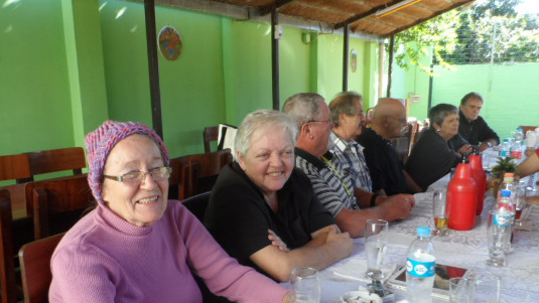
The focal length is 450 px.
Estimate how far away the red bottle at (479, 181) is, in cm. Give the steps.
Edges: (472, 154), (481, 214)
Actual size ≈ 24.5 cm
Size in the image = √((481 − 472)² + (214 − 154)²) = 61 px
Depth = focal length × actual size / size in the image = 450 × 24.5 / 61 = 180.7 cm
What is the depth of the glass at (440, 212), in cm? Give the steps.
Edges: (439, 188), (440, 235)
Actual size ≈ 16.9 cm
Size in the image = √((440 − 439)² + (235 − 188)²) = 47 px
Depth = focal length × actual size / size in the image = 450 × 16.9 / 47 = 161.8 cm
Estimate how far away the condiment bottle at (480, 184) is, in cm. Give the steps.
Edges: (472, 154), (480, 215)
Actual size ≈ 24.8 cm
Size in the image = √((480 − 472)² + (215 − 154)²) = 62 px
Depth = focal length × actual size / size in the image = 450 × 24.8 / 62 = 180.0 cm
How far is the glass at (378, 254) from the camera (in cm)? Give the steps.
Edges: (377, 219), (372, 280)
Actual size ≈ 16.8 cm
Size in the image = √((377 − 372)² + (280 − 219)²) = 61 px
Depth = focal length × actual size / size in the image = 450 × 16.8 / 61 = 123.9 cm
